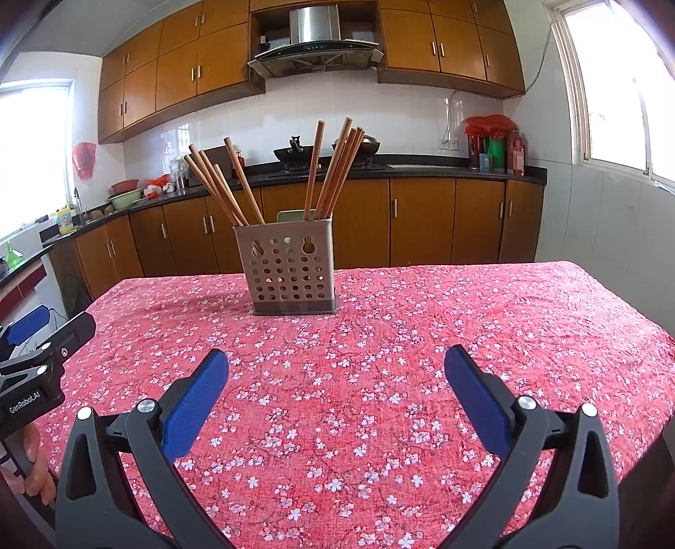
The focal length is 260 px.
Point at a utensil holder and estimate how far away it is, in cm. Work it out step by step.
Position in the image: (287, 260)
Edge pixels: (244, 271), (333, 266)
Size in the image = sqrt((333 - 244)^2 + (271 - 266)^2) = 89 px
Real size ≈ 12.6 cm
Distance from the camera = focal length * real size / size in the image = 260 * 12.6 / 89 = 36.8 cm
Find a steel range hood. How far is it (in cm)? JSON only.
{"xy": [333, 50], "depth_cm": 117.1}
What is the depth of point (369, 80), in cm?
158.3
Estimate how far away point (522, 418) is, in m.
0.055
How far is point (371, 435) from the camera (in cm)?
19.5
